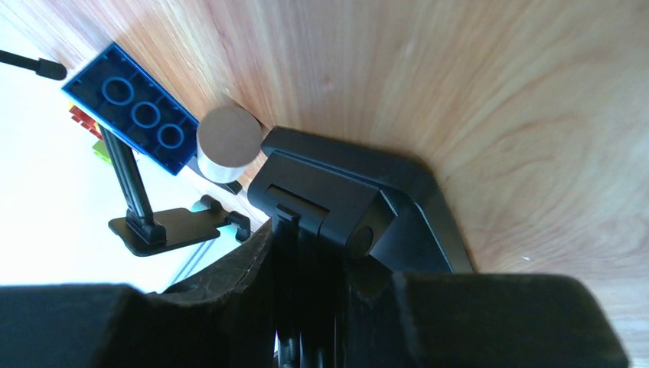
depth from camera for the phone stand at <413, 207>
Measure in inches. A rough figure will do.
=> about 3in
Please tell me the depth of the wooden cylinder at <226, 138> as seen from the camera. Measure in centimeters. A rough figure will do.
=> about 12cm
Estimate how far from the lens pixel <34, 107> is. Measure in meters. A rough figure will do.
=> about 0.46m
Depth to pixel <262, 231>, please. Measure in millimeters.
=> about 118mm
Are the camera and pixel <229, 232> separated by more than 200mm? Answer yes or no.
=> yes
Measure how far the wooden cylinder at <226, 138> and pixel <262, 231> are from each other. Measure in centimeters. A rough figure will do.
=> about 4cm
